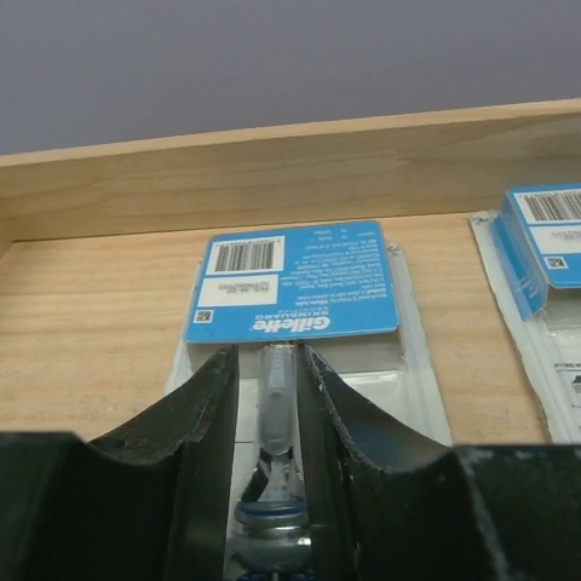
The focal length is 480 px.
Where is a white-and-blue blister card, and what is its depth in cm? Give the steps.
Location: (297, 285)
Opposite edges: (195, 291), (389, 275)
Size in pixels = sqrt((389 - 195)**2 + (291 - 275)**2) = 195 px
Actual size ~ 7.9 cm
Distance from the camera = focal length * actual size / size in pixels = 480 * 7.9 / 195 = 19.4 cm
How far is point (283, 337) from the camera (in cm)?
16.8
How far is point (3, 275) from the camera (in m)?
0.27
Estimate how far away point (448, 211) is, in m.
0.25
